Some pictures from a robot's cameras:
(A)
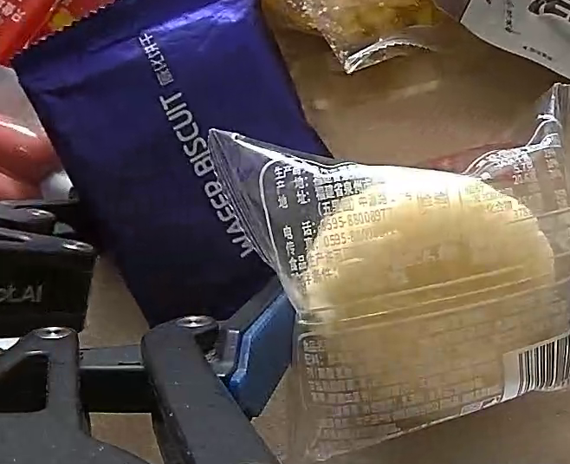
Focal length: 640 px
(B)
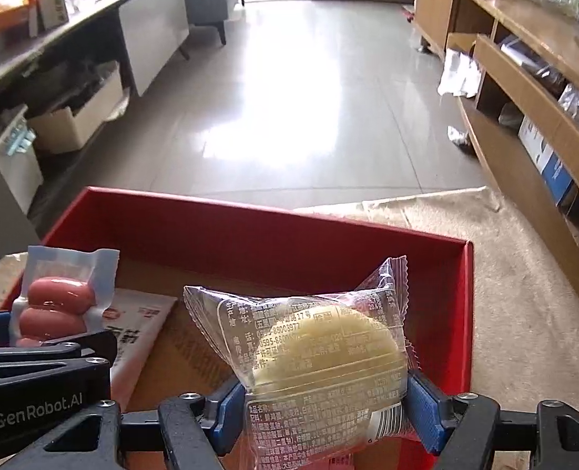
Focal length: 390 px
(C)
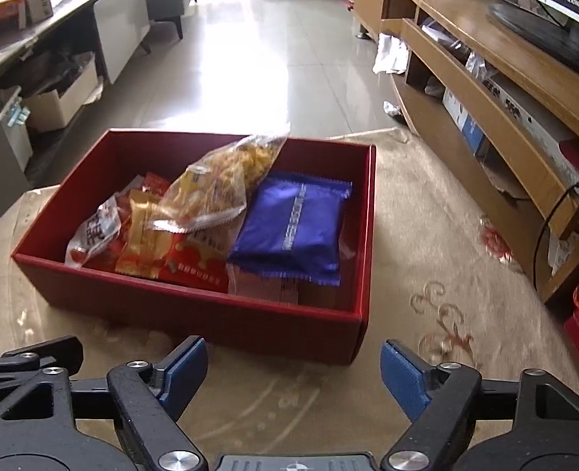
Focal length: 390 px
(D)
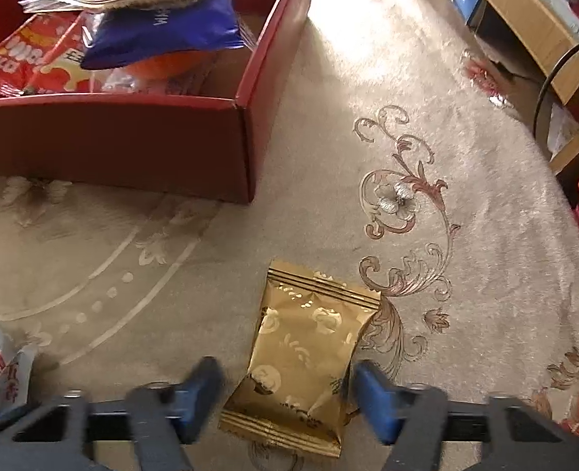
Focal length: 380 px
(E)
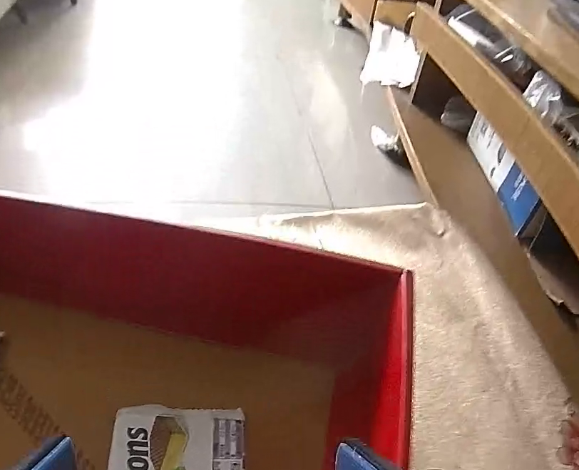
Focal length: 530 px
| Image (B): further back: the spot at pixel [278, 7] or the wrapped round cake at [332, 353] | the spot at pixel [278, 7] |
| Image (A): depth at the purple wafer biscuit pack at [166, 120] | 0.165 metres |
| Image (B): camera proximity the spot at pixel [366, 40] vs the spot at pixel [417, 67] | the spot at pixel [417, 67] |
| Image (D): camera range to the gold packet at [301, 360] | 0.144 metres |
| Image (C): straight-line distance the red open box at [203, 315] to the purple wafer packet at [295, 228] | 0.086 metres |
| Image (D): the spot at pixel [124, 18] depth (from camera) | 0.151 metres |
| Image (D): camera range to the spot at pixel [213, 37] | 0.152 metres |
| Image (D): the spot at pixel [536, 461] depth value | 0.051 metres |
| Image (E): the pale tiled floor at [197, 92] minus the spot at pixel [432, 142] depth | 0.257 metres |
